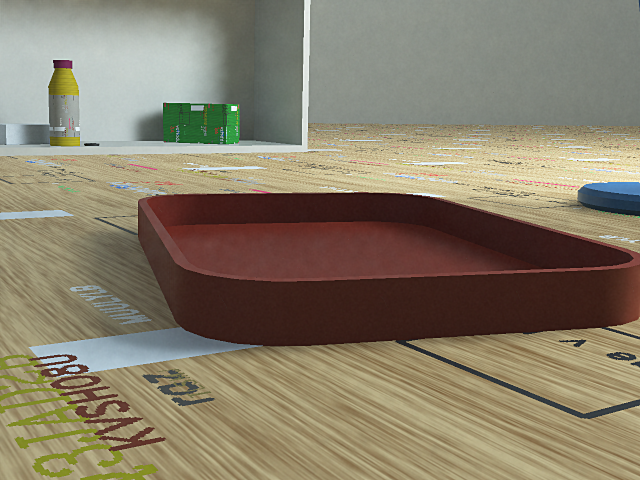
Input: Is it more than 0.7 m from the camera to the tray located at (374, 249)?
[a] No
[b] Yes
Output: a
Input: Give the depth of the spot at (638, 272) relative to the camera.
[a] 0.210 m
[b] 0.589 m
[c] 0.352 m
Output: c
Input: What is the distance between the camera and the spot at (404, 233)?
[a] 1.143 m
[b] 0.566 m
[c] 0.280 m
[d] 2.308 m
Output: b
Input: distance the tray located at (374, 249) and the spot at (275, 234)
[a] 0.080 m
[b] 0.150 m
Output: a
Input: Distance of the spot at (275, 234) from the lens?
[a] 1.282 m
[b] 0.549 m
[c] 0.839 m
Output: b
